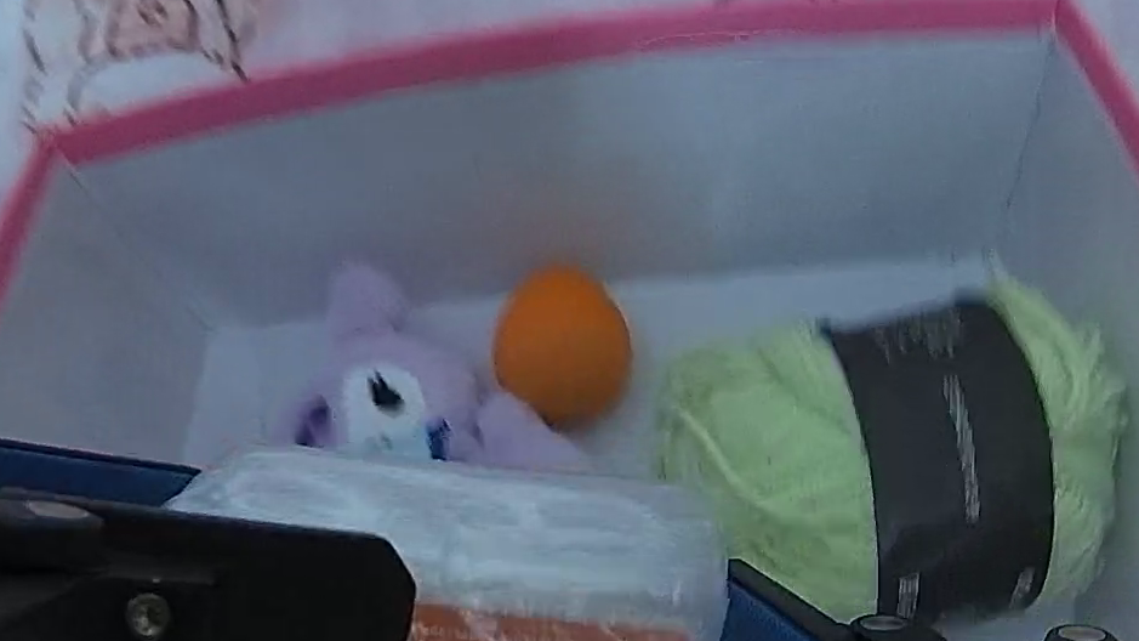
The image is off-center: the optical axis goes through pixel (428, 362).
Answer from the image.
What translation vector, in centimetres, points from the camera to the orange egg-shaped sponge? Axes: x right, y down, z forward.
(3.4, -0.4, 24.4)
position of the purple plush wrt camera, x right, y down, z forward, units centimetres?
(-1.0, 0.6, 24.3)
